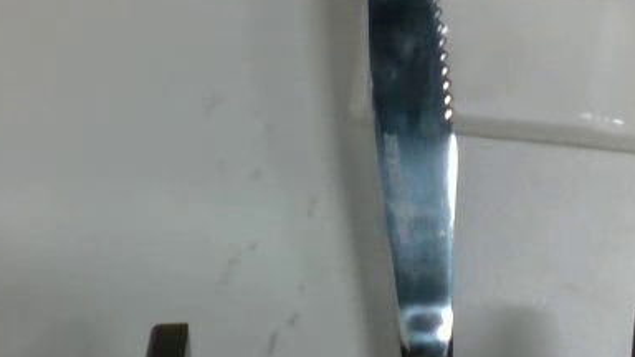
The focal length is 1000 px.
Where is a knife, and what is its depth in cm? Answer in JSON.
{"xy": [414, 149], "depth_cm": 22.2}
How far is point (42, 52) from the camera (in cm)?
24.7
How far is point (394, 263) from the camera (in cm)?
22.5
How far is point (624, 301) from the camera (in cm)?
22.7
